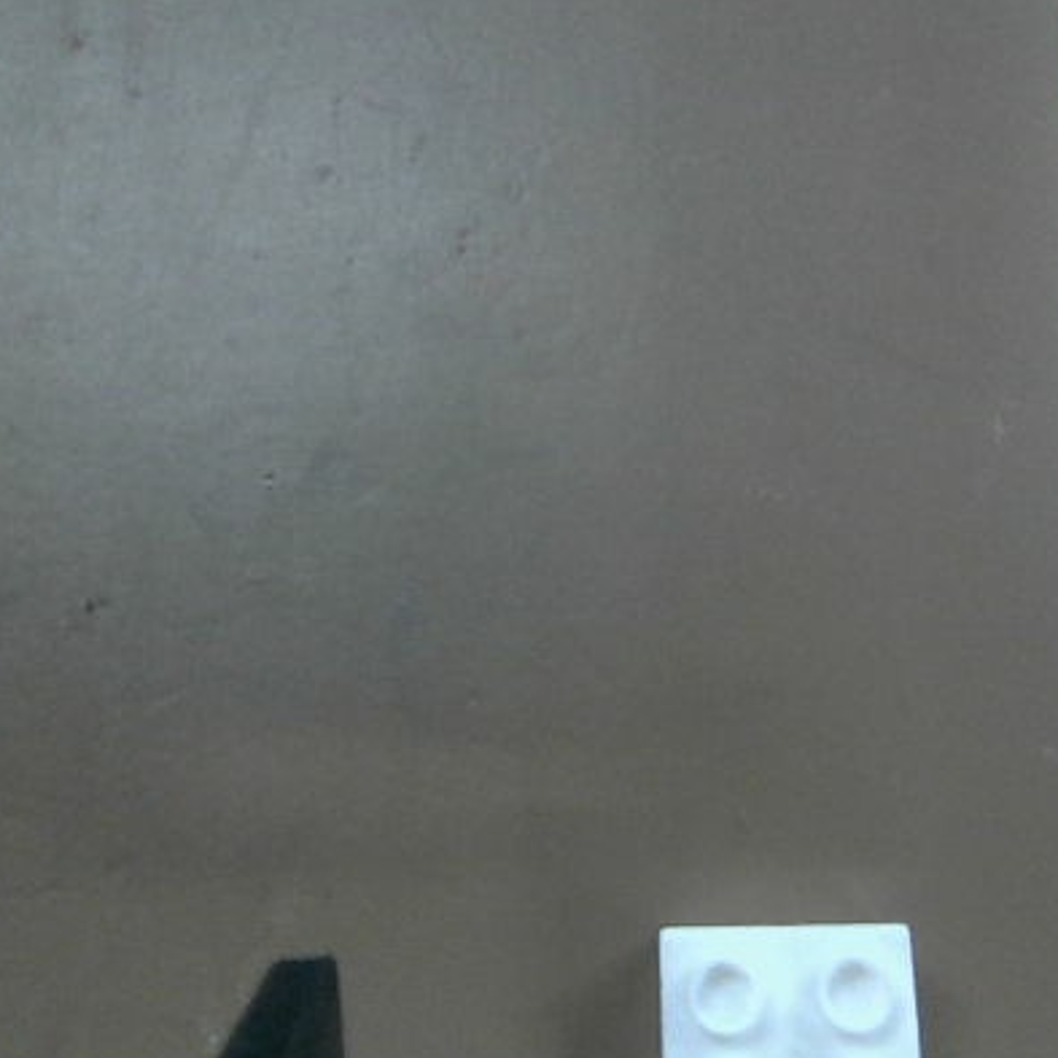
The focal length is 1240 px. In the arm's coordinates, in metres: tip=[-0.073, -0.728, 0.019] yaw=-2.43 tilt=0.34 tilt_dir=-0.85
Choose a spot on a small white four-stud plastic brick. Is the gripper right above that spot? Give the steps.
Small white four-stud plastic brick: pixel (792, 1045)
Spot straight below the gripper: (717, 992)
Offset right in the image ≈ 0.008 m
Offset up in the image ≈ -0.006 m
Image right, in the arm's axes = (cos(yaw), sin(yaw)) = (cos(-2.43), sin(-2.43)) = (-0.757, -0.653)
Image up, in the arm's axes = (-sin(yaw), cos(yaw)) = (0.653, -0.757)
Move = offset right × image right + offset up × image up = 0.008 × (-0.757, -0.653) + (-0.006) × (0.653, -0.757) = (-0.010, -0.001) m
Target = tip + move = (-0.073, -0.728) + (-0.010, -0.001) = (-0.083, -0.729) m
Distance to move = √((-0.010)² + (-0.001)²) = 0.010 m
Lined up (within 0.02 m)? 0.010 < 0.02, so yes
